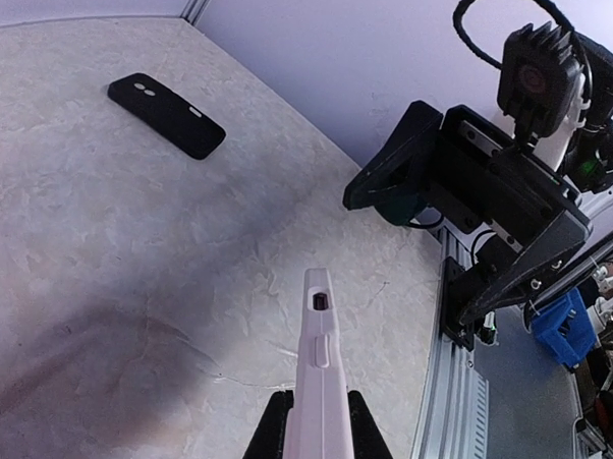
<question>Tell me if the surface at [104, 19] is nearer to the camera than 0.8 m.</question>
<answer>yes</answer>
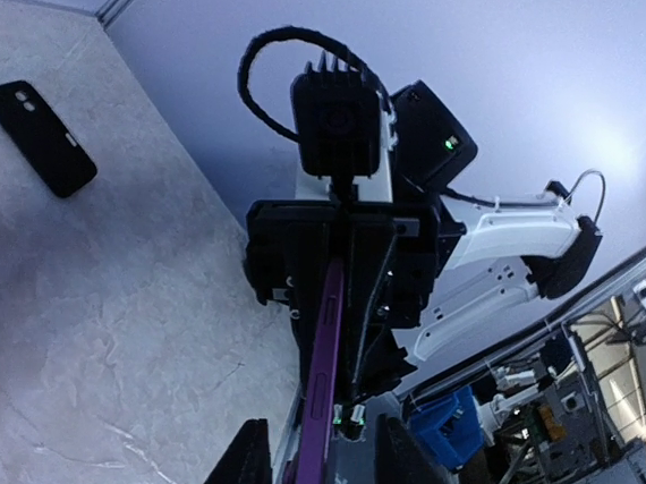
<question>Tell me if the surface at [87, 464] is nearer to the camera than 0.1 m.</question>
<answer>no</answer>
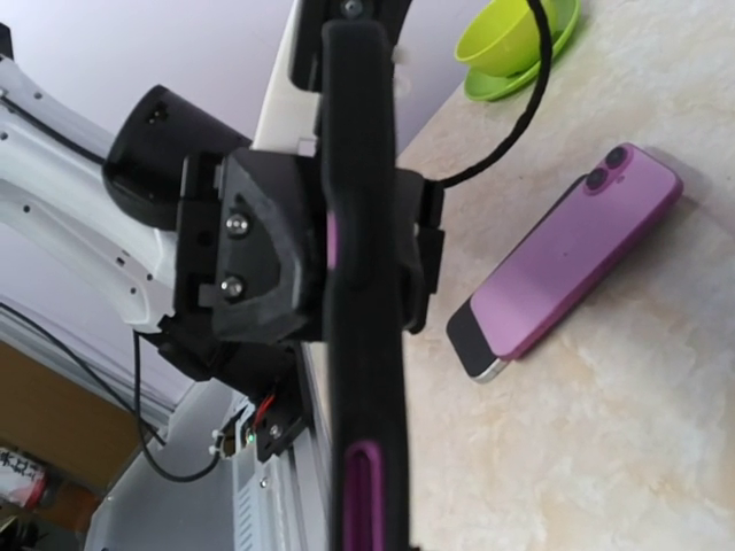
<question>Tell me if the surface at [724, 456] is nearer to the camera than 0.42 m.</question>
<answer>yes</answer>
